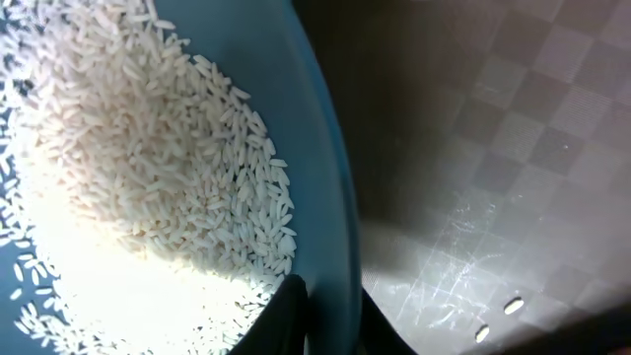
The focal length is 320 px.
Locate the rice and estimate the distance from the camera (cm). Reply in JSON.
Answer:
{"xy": [129, 178], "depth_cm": 10.1}

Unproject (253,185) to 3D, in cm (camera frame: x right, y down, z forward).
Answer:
(-2.0, 0.2, 9.9)

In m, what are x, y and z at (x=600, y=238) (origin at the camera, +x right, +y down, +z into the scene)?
(0.086, 0.018, 0.096)

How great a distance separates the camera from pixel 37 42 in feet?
0.315

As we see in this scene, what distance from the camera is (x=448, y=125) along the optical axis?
0.094 m

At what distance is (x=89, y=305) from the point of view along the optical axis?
12.2 centimetres

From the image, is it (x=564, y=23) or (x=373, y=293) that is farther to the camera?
(x=373, y=293)

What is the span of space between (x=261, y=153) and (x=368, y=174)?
0.034 meters

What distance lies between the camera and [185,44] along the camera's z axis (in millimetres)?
92

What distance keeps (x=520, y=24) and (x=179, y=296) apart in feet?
0.450

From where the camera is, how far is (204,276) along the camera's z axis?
110 millimetres

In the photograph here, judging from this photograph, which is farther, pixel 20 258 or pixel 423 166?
pixel 20 258

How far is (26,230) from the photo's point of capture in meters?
0.115

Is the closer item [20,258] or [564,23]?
[564,23]

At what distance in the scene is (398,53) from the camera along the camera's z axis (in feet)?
0.300

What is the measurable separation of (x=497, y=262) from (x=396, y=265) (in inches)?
1.25

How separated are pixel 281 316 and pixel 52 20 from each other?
10.8cm

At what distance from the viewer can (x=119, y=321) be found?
12.3cm
